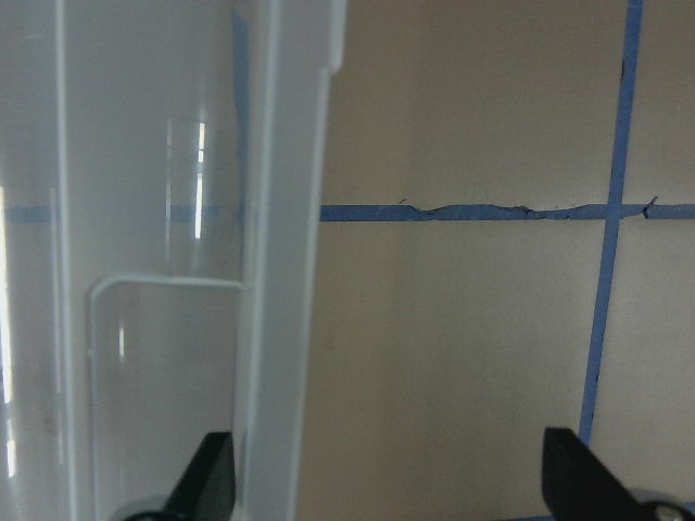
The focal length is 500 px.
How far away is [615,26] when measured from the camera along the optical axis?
309 millimetres

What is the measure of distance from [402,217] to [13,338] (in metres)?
0.250

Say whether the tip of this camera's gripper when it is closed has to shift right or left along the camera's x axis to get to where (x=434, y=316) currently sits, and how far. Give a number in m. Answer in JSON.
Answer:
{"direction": "right", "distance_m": 0.043}

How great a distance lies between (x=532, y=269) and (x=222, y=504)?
0.869 ft

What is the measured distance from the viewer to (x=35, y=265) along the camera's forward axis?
29.7 cm

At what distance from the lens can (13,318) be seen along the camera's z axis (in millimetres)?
302

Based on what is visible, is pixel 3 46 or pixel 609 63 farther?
pixel 609 63

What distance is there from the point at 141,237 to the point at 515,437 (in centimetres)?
29.1

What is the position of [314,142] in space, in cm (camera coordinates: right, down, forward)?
(-2.4, -6.9, 30.2)

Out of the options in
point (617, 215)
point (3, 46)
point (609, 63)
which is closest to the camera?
point (3, 46)

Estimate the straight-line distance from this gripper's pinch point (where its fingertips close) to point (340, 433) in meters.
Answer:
0.198

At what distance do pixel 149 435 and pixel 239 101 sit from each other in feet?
0.729

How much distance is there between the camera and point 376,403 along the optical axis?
0.345m

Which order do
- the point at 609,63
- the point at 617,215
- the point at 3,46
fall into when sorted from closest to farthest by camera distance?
the point at 3,46 < the point at 609,63 < the point at 617,215

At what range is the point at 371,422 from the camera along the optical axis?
348 mm

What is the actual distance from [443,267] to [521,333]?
0.248 ft

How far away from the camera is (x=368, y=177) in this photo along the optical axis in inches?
12.25

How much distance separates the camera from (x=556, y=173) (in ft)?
1.067

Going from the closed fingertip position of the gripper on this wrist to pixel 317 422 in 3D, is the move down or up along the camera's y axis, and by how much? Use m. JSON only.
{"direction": "down", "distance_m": 0.053}

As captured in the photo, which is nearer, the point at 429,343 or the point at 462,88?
the point at 462,88

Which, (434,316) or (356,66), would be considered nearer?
(356,66)

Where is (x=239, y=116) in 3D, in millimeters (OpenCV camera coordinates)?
(-67, -82, 294)

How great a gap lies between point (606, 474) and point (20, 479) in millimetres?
358

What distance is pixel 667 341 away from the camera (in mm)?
364

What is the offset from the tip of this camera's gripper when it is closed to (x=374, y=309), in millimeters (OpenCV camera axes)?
(2, -25, 171)

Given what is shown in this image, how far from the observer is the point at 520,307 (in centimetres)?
34.3

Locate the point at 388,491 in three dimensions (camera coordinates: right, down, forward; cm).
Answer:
(2.5, 16.9, 36.2)
